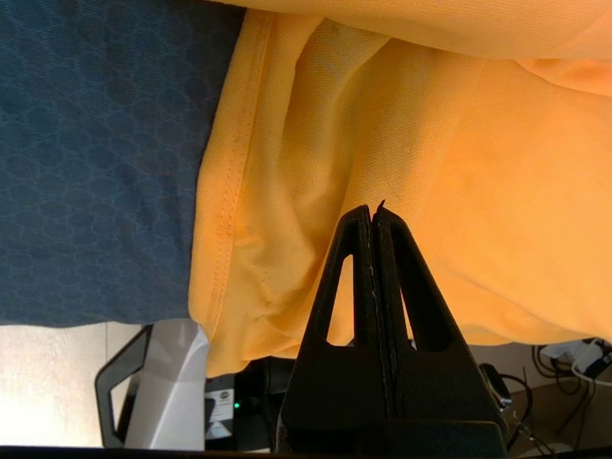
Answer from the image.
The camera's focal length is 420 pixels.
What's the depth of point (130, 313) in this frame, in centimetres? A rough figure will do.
17
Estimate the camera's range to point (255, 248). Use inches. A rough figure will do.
6
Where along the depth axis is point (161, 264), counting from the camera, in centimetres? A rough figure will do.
15
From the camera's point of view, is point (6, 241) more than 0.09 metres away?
yes
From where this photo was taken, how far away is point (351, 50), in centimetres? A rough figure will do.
11
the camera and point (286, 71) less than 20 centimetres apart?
yes
